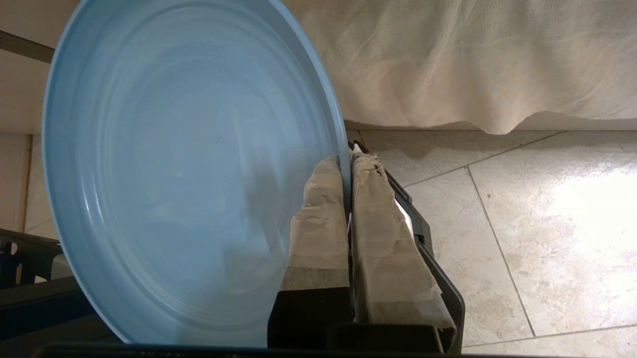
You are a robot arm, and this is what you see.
Of the two, the glossy beige tiled floor at column 522, row 213 and the surface at column 155, row 117, the one nearest the camera is the surface at column 155, row 117.
The surface at column 109, row 75 appears at a camera distance of 17.2 centimeters.
In the real scene, the surface at column 497, row 84 and the glossy beige tiled floor at column 522, row 213 are separated by 43.9 centimeters, point to point.
Of the surface at column 261, row 76 and the surface at column 532, row 314, the one with the larger depth is the surface at column 532, row 314.
Seen from the camera, of the surface at column 230, row 117 and the surface at column 497, row 84 the further one is the surface at column 497, row 84.
